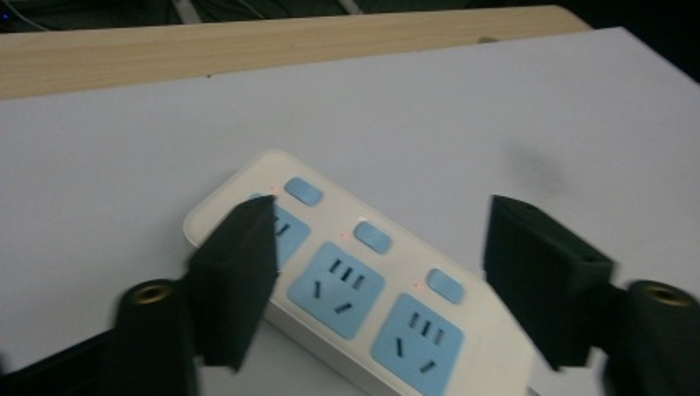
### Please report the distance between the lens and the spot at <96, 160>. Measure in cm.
19.5 centimeters, roughly.

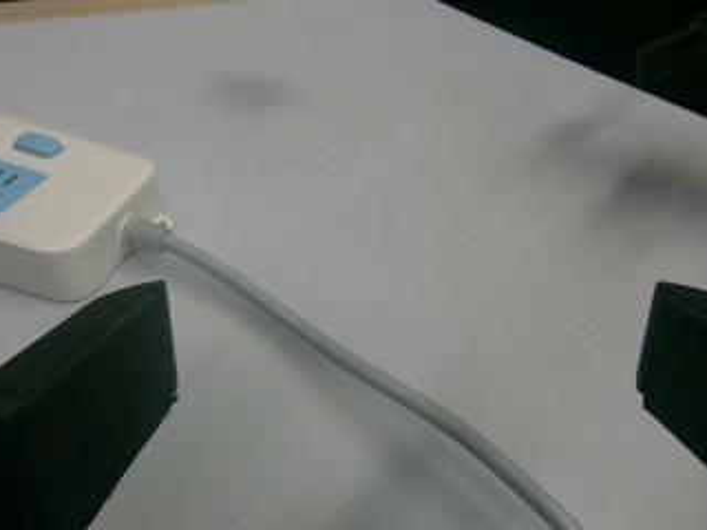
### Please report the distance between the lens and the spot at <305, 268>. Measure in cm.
22.7 centimeters, roughly.

